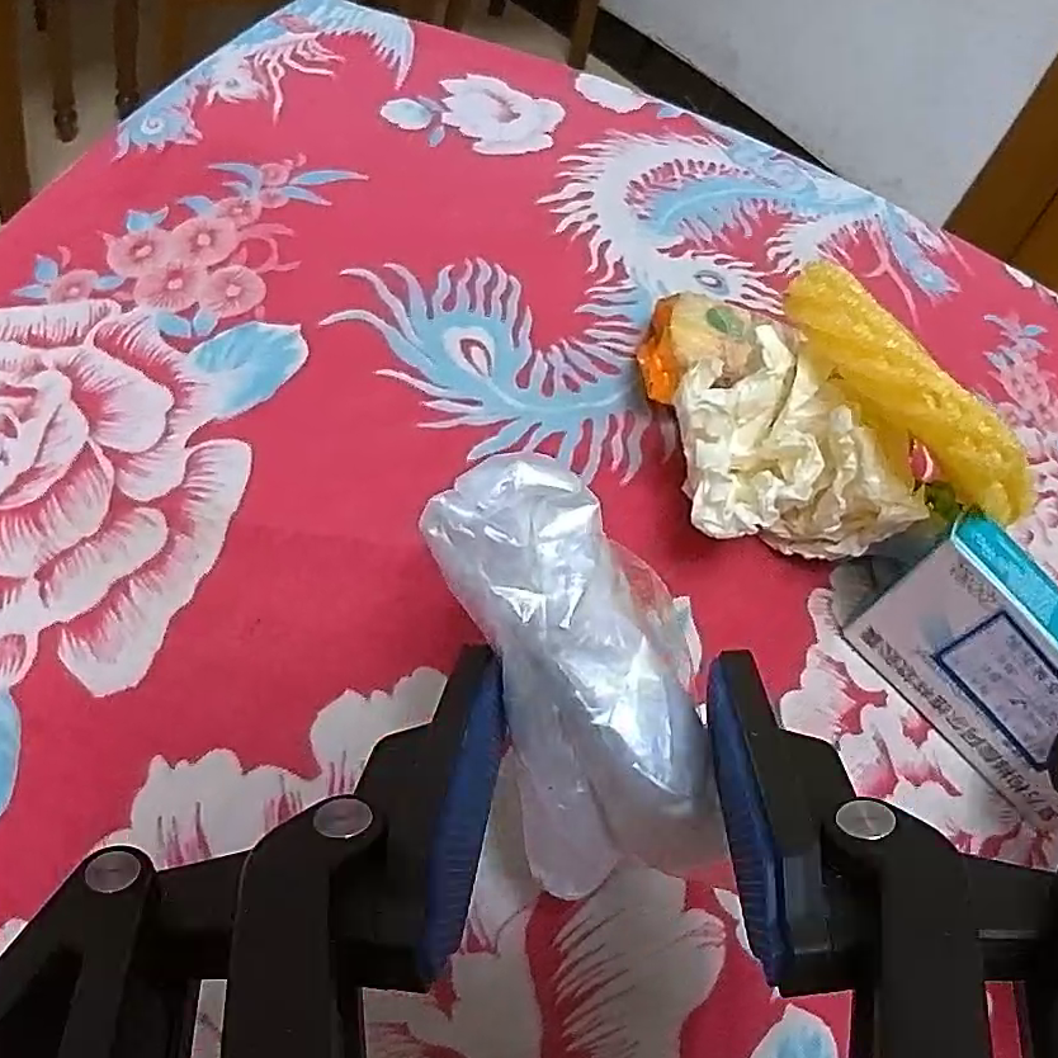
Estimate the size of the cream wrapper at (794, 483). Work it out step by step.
Physical size ≈ 5.6 cm
Edge pixels: (734, 382), (840, 558)
Apparent size = √((840 − 734)² + (558 − 382)²) = 205 px
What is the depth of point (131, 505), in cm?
15.9
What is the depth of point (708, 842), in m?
0.113
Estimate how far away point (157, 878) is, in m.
0.066
